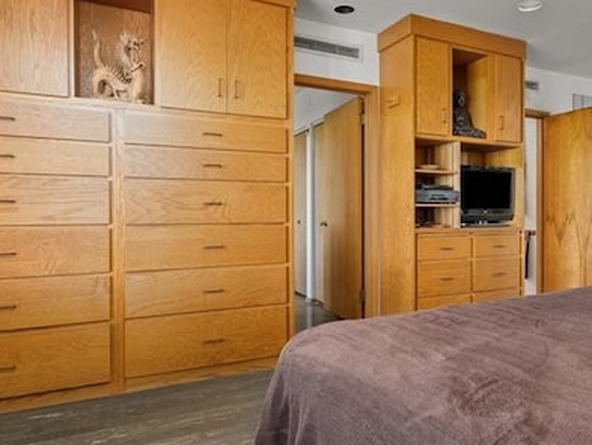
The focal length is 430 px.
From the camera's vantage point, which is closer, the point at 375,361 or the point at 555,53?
the point at 375,361

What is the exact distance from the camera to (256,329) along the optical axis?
9.52 ft

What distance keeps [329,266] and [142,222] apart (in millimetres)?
2471

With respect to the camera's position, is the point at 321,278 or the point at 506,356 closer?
the point at 506,356

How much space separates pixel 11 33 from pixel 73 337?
1.66 meters

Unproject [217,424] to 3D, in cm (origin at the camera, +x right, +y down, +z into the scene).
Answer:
(-38, 101, 220)

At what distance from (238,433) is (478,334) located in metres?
1.36

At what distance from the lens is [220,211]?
2.81 m

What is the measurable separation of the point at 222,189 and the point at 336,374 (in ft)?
6.35

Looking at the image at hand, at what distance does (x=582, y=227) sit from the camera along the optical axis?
4.09 metres

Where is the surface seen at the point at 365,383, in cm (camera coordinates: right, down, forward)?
(16, 37, 98)

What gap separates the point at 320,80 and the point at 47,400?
2.85 metres

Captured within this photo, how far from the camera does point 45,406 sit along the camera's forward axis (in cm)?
248

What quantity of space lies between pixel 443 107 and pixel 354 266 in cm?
163

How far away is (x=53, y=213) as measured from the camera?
247cm

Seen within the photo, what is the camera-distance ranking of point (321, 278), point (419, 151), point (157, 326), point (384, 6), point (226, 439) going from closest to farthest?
point (226, 439), point (157, 326), point (384, 6), point (419, 151), point (321, 278)

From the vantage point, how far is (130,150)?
2.61 metres

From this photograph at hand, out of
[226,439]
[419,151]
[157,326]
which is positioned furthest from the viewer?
[419,151]

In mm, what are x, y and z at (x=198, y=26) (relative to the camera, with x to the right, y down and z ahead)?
(-602, -1231, 2762)

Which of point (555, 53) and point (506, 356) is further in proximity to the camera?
point (555, 53)

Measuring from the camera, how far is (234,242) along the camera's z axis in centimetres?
285

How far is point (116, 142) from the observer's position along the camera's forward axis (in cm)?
259

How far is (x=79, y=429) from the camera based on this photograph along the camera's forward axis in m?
2.20
